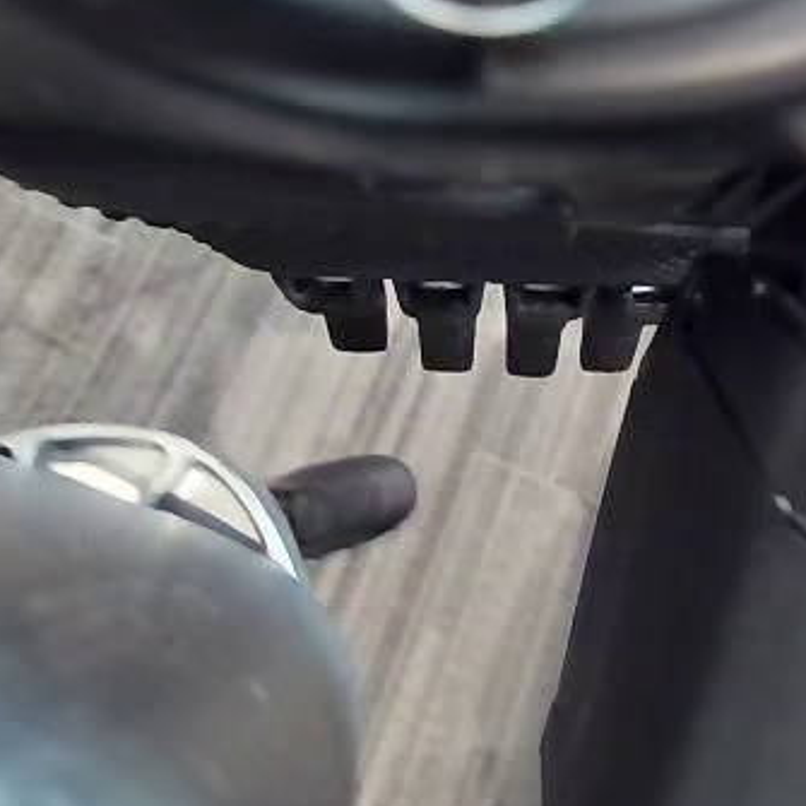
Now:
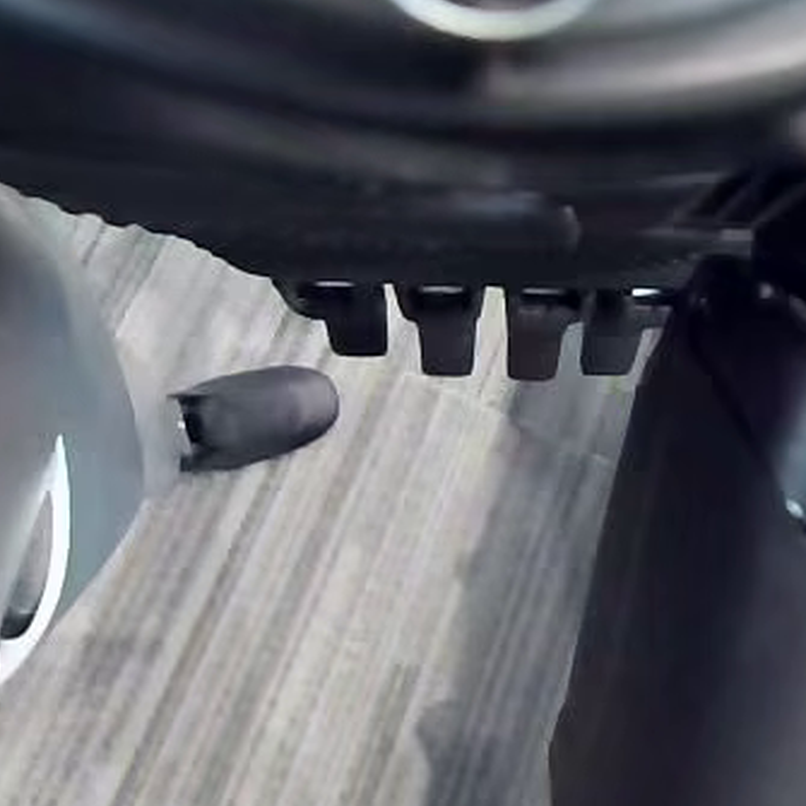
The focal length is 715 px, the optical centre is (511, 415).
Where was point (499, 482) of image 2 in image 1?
[568, 560]
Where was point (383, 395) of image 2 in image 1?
[457, 477]
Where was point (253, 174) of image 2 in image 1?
on the gripper
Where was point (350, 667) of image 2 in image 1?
[430, 750]
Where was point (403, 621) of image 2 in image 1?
[480, 702]
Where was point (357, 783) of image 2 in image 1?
out of view
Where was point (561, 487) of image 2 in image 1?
hidden
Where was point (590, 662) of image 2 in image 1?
on the gripper
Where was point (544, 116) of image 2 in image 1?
on the gripper
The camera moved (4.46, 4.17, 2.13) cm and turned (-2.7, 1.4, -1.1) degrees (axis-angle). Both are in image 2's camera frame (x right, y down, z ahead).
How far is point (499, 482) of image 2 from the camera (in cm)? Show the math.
Match in image 1: (568, 560)
Lens distortion: small
Corrected for the turn = (568, 560) rotated by (2.7, -1.4, 1.1) degrees = (548, 526)
Shift in x = 548 − 499 = 49 px
Pixels from centre = 548 − 511 = 37 px
Depth = (focal length × move right − pixels from centre × move ahead) / shift = (715 × 4.46 − 37 × 2.13) / 49 = (3188.9 − 78.81) / 49 = 3110.09 / 49 = 63.5 cm
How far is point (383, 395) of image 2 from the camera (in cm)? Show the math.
Match in image 1: (457, 477)
Lens distortion: small
Corrected for the turn = (457, 477) rotated by (2.7, -1.4, 1.1) degrees = (439, 442)
Shift in x = 439 − 383 = 56 px
Pixels from centre = 439 − 511 = -72 px
Depth = (focal length × move right − pixels from centre × move ahead) / shift = (715 × 4.46 − (-72) × 2.13) / 56 = (3188.9 − (-153.36)) / 56 = 3342.26 / 56 = 59.7 cm
